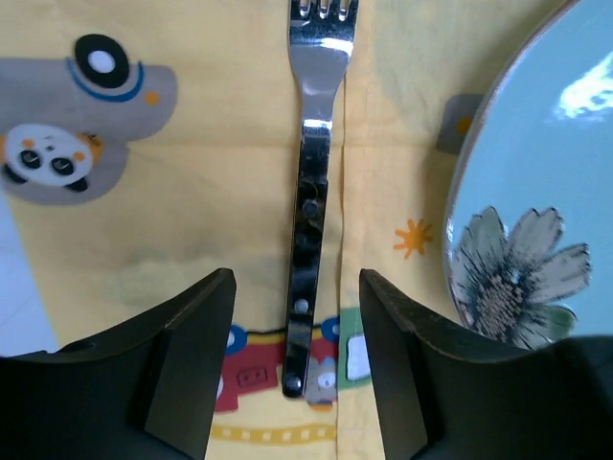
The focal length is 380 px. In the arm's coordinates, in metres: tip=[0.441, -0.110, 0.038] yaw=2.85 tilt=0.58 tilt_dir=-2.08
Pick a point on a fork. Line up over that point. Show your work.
Fork: pixel (322, 26)
Going straight down, the gripper lands at: (292, 266)
Error right in the picture ~ 0.012 m
Error up in the picture ~ 0.091 m
Picture right, in the arm's axes = (cos(yaw), sin(yaw)) = (cos(2.85), sin(2.85)) = (-0.958, 0.287)
Picture up, in the arm's axes = (-sin(yaw), cos(yaw)) = (-0.287, -0.958)
Move = error right * picture right + error up * picture up = 0.012 * (-0.958, 0.287) + 0.091 * (-0.287, -0.958) = (-0.038, -0.084) m
Goal = tip + move = (0.441, -0.110) + (-0.038, -0.084) = (0.403, -0.194) m
Length of the move = sqrt((-0.038)**2 + (-0.084)**2) = 0.092 m
Lined up already (within 0.02 m)? 0.092 >= 0.02, so no
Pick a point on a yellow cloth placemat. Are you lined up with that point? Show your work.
Yellow cloth placemat: pixel (198, 201)
Going straight down, the gripper lands at: (292, 266)
Error right in the picture ~ -0.036 m
Error up in the picture ~ 0.028 m
Picture right, in the arm's axes = (cos(yaw), sin(yaw)) = (cos(2.85), sin(2.85)) = (-0.958, 0.287)
Picture up, in the arm's axes = (-sin(yaw), cos(yaw)) = (-0.287, -0.958)
Move = error right * picture right + error up * picture up = -0.036 * (-0.958, 0.287) + 0.028 * (-0.287, -0.958) = (0.026, -0.037) m
Goal = tip + move = (0.441, -0.110) + (0.026, -0.037) = (0.467, -0.147) m
Length of the move = sqrt(0.026**2 + (-0.037)**2) = 0.045 m
Lined up (within 0.02 m)? 0.045 >= 0.02, so no
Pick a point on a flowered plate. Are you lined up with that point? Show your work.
Flowered plate: pixel (529, 251)
Going straight down, the gripper lands at: (292, 266)
Error right in the picture ~ 0.111 m
Error up in the picture ~ 0.000 m
Picture right, in the arm's axes = (cos(yaw), sin(yaw)) = (cos(2.85), sin(2.85)) = (-0.958, 0.287)
Picture up, in the arm's axes = (-sin(yaw), cos(yaw)) = (-0.287, -0.958)
Move = error right * picture right + error up * picture up = 0.111 * (-0.958, 0.287) + 0.000 * (-0.287, -0.958) = (-0.106, 0.032) m
Goal = tip + move = (0.441, -0.110) + (-0.106, 0.032) = (0.335, -0.078) m
Length of the move = sqrt((-0.106)**2 + 0.032**2) = 0.111 m
Lined up (within 0.02 m)? 0.111 >= 0.02, so no
